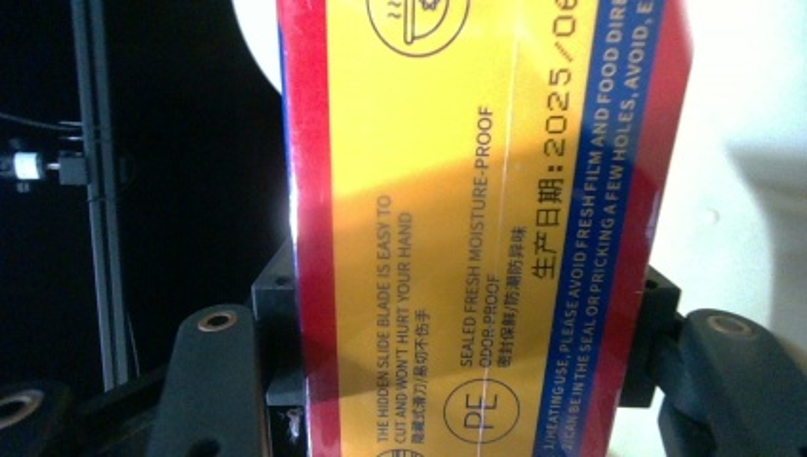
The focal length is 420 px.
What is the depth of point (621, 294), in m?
0.069
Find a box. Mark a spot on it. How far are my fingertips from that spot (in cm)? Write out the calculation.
Where the fingertips would meet: at (435, 252), depth ≈ 11.2 cm
Box: at (476, 218), depth ≈ 6.4 cm
Forward = object depth - fingertip depth = 6.4 - 11.2 = -4.8 cm
Right of the fingertips ≈ 0.3 cm
Down from the fingertips ≈ -0.8 cm
Straight-line distance = sqrt(forward^2 + right^2 + down^2) = sqrt((-4.8)^2 + 0.3^2 + (-0.8)^2) = 4.9 cm
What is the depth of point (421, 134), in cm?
6.0
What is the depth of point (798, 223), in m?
0.165
